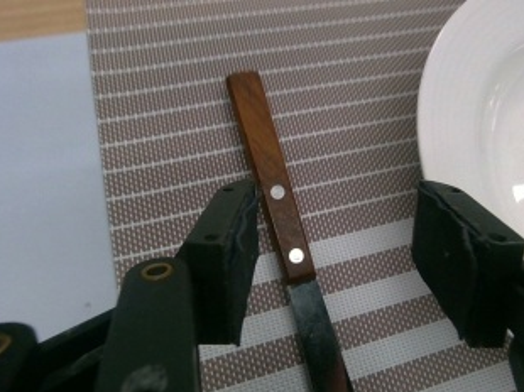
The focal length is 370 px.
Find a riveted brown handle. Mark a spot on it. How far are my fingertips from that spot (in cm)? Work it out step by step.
Where the fingertips would meet: at (331, 209), depth ≈ 11.2 cm
Riveted brown handle: at (245, 88), depth ≈ 16.8 cm
Forward = object depth - fingertip depth = 16.8 - 11.2 = 5.6 cm
Right of the fingertips ≈ -3.4 cm
Down from the fingertips ≈ -5.4 cm
Distance = √(forward² + right² + down²) = √(5.6² + (-3.4)² + (-5.4)²) = 8.5 cm
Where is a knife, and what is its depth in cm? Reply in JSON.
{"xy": [332, 389], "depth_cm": 13.8}
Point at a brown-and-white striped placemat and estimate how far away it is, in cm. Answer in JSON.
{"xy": [337, 53], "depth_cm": 19.5}
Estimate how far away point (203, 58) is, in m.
0.185
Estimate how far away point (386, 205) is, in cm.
17.0
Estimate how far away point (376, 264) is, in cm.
16.0
